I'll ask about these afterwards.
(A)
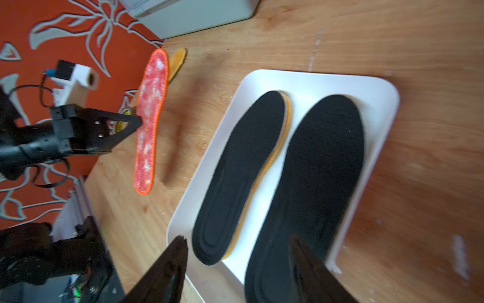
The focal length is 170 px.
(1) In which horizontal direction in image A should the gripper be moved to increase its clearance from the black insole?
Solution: left
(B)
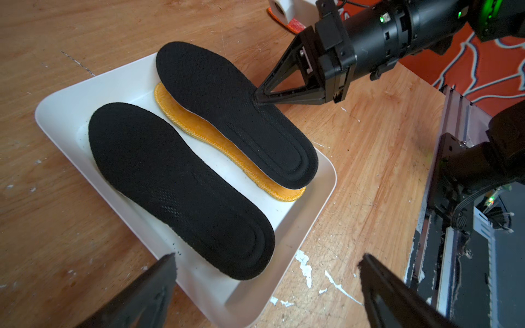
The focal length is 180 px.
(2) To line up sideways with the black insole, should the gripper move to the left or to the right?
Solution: left
